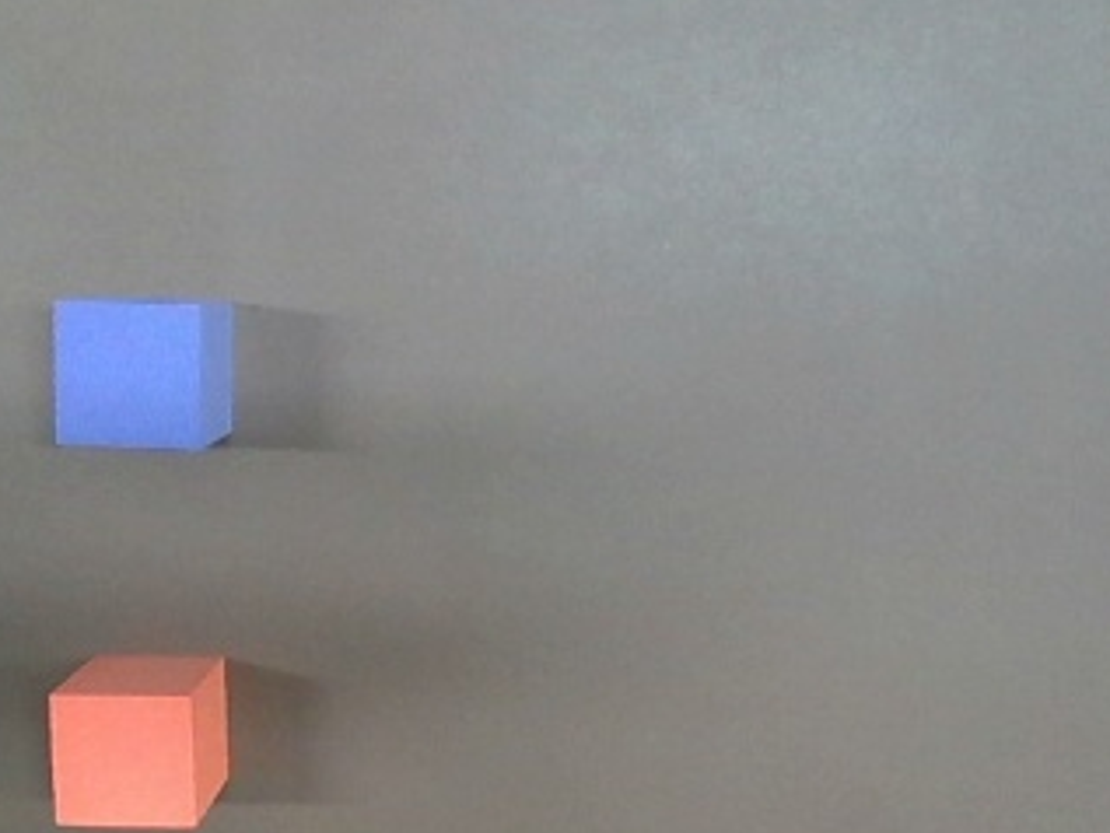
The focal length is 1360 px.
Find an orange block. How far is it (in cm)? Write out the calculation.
Pixel: (141, 719)
Edge pixels: (138, 656), (138, 827)
Apparent size = 827 - 656 = 171 px
Actual size ≈ 7.7 cm
Distance = focal length * actual size / apparent size = 1360 * 7.7 / 171 = 61.2 cm
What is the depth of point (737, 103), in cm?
58.8
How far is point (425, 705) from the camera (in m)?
0.64
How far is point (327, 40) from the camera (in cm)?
58.8
